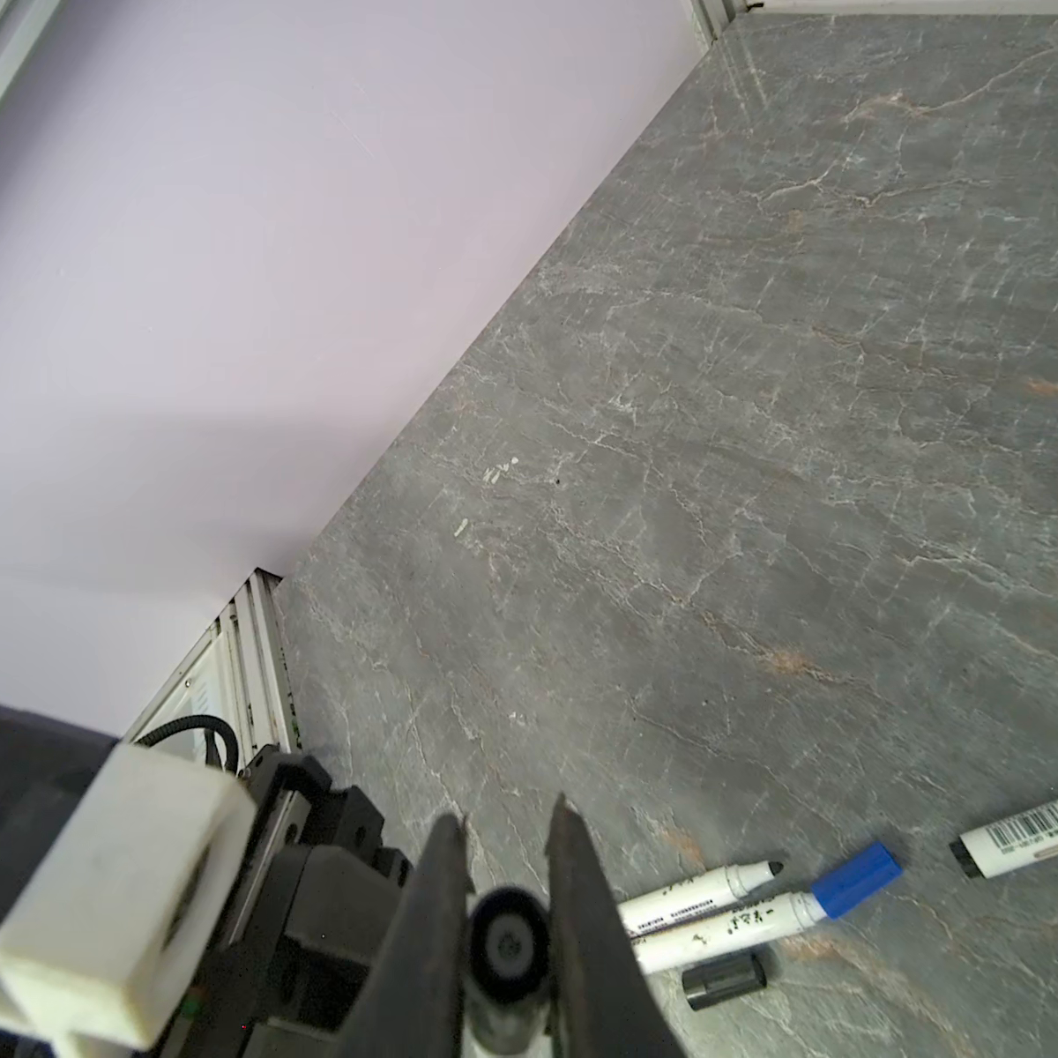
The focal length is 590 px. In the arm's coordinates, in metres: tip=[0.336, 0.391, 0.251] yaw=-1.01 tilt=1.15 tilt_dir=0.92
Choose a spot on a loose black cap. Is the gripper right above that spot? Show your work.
Loose black cap: pixel (727, 979)
Going straight down, the gripper lands at: (830, 882)
Error right in the image: about -0.050 m
Error up in the image: about -0.032 m
Image right, in the arm's axes = (cos(yaw), sin(yaw)) = (cos(-1.01), sin(-1.01)) = (0.532, -0.847)
Image up, in the arm's axes = (-sin(yaw), cos(yaw)) = (0.847, 0.532)
Move = error right * image right + error up * image up = -0.050 * (0.532, -0.847) + (-0.032) * (0.847, 0.532) = (-0.054, 0.025) m
Target = tip + move = (0.336, 0.391) + (-0.054, 0.025) = (0.282, 0.416) m
Length of the move = sqrt((-0.054)^2 + 0.025^2) = 0.060 m
Lined up (within 0.02 m)? 0.060 >= 0.02, so no
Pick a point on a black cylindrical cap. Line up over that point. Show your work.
Black cylindrical cap: pixel (507, 944)
Going straight down, the gripper lands at: (830, 882)
Error right in the image: about 0.013 m, after correcting for the viewing angle (in raw pixels, the point is left of the landing spot)
Error up in the image: about -0.012 m
Image right, in the arm's axes = (cos(yaw), sin(yaw)) = (cos(-1.01), sin(-1.01)) = (0.532, -0.847)
Image up, in the arm's axes = (-sin(yaw), cos(yaw)) = (0.847, 0.532)
Move = error right * image right + error up * image up = 0.013 * (0.532, -0.847) + (-0.012) * (0.847, 0.532) = (-0.003, -0.017) m
Target = tip + move = (0.336, 0.391) + (-0.003, -0.017) = (0.333, 0.374) m
Length of the move = sqrt((-0.003)^2 + (-0.017)^2) = 0.017 m
Already lined up (within 0.02 m)? 0.017 < 0.02, so yes
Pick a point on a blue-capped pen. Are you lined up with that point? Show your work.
Blue-capped pen: pixel (773, 911)
Going straight down, the gripper lands at: (830, 882)
Error right in the image: about -0.025 m
Error up in the image: about -0.009 m
Image right, in the arm's axes = (cos(yaw), sin(yaw)) = (cos(-1.01), sin(-1.01)) = (0.532, -0.847)
Image up, in the arm's axes = (-sin(yaw), cos(yaw)) = (0.847, 0.532)
Move = error right * image right + error up * image up = -0.025 * (0.532, -0.847) + (-0.009) * (0.847, 0.532) = (-0.021, 0.016) m
Target = tip + move = (0.336, 0.391) + (-0.021, 0.016) = (0.315, 0.407) m
Length of the move = sqrt((-0.021)^2 + 0.016^2) = 0.026 m
Lined up (within 0.02 m)? 0.026 >= 0.02, so no
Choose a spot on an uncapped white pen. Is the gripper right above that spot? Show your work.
Uncapped white pen: pixel (701, 891)
Going straight down, the gripper lands at: (830, 882)
Error right in the image: about -0.055 m
Error up in the image: about -0.002 m
Image right, in the arm's axes = (cos(yaw), sin(yaw)) = (cos(-1.01), sin(-1.01)) = (0.532, -0.847)
Image up, in the arm's axes = (-sin(yaw), cos(yaw)) = (0.847, 0.532)
Move = error right * image right + error up * image up = -0.055 * (0.532, -0.847) + (-0.002) * (0.847, 0.532) = (-0.031, 0.046) m
Target = tip + move = (0.336, 0.391) + (-0.031, 0.046) = (0.305, 0.437) m
Length of the move = sqrt((-0.031)^2 + 0.046^2) = 0.055 m
Lined up (within 0.02 m)? 0.055 >= 0.02, so no
